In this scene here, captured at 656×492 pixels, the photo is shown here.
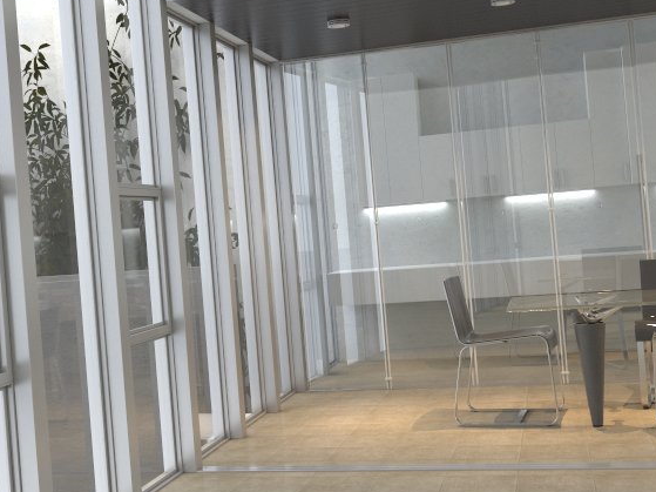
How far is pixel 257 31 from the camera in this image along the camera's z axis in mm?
7095

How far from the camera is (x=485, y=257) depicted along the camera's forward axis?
822 centimetres

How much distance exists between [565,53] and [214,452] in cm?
403

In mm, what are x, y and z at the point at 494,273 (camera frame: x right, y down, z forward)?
(1274, 206, 8204)

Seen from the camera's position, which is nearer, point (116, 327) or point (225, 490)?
point (116, 327)

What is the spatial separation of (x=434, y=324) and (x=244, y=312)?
170 cm

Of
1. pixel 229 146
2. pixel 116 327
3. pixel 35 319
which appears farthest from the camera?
pixel 229 146

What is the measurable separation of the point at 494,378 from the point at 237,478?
3.16 m

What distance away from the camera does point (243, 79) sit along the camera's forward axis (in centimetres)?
758

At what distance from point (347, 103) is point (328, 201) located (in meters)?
0.80

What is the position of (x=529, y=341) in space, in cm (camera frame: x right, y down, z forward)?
(153, 72, 815)

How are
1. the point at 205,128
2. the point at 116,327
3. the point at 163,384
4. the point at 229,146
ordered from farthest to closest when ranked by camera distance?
the point at 229,146 → the point at 205,128 → the point at 163,384 → the point at 116,327

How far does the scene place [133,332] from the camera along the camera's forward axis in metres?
5.35

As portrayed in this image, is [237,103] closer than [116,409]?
No

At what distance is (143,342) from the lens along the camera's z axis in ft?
18.0

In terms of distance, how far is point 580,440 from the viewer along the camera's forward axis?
6.08 m

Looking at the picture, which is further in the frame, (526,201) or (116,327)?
(526,201)

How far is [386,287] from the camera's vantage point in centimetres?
834

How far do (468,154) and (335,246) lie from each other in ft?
4.17

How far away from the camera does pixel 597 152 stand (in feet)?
26.3

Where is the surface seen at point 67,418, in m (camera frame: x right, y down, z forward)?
(-1.16, 0.77, 4.55)

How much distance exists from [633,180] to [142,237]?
4.08 meters

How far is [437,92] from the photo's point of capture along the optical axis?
27.1 ft
